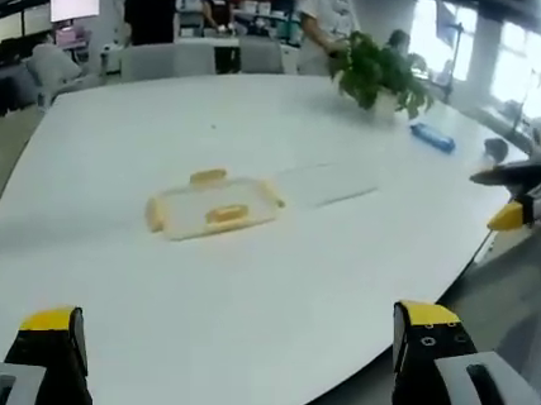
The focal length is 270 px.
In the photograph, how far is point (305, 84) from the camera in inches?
46.56

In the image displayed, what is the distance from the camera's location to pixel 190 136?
0.584 metres

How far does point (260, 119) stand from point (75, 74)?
6.266 feet

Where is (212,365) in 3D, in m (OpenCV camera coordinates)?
(-0.051, 0.159, 0.222)

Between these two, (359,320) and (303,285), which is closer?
(359,320)

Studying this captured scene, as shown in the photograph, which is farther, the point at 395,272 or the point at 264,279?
the point at 395,272

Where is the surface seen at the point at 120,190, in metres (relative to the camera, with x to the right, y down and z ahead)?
(-0.248, -0.017, 0.399)

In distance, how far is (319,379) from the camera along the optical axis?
8.79 inches

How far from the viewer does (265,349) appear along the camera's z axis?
24.4 cm

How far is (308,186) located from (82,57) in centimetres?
465.5

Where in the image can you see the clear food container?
[212, 206]

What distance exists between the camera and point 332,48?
135.4 centimetres

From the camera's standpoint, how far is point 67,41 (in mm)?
1803

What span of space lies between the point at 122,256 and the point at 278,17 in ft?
15.699

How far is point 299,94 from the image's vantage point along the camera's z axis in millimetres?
999

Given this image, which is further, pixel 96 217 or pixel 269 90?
pixel 269 90

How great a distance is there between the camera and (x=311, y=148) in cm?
60.9

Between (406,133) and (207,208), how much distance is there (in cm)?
75.8

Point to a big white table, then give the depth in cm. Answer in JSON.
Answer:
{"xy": [243, 285], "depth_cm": 30.4}
